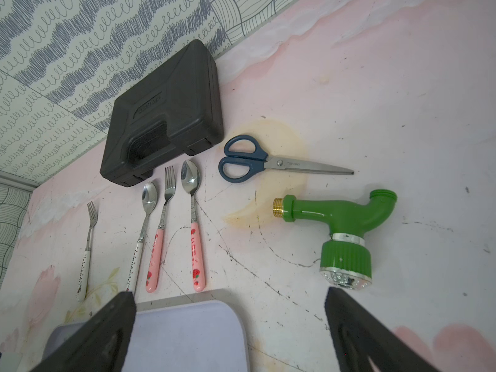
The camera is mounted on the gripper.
Which is safer from a crop that removes the top part of the photo, the scissors at column 258, row 159 or the green hose nozzle at column 351, row 219? Return JSON.
Answer:
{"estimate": "the green hose nozzle"}
Poking the green hose nozzle at column 351, row 219 so it drifts away from the scissors at column 258, row 159: right or left side, as the camera sees it? Return JSON.
Answer:
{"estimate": "left"}
If a grasp were aimed at the exact centre of this view, on which side of the black tool case at column 167, row 114 would the gripper close, right or left? Return JSON.
Answer:
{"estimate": "right"}
In the camera's view, should the gripper head right or left to get from the scissors at column 258, row 159 to the green hose nozzle at column 351, row 219? Return JSON.
Answer:
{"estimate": "right"}
If the gripper always grabs whichever remaining object is closest to the camera, would it grab the green hose nozzle at column 351, row 219 earlier than the scissors at column 258, row 159? Return JSON.
Answer:
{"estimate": "yes"}
Trimming one side off the image so that the part of the black tool case at column 167, row 114 is cut out, which side goes, the left or right? Return JSON.
Answer:
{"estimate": "left"}
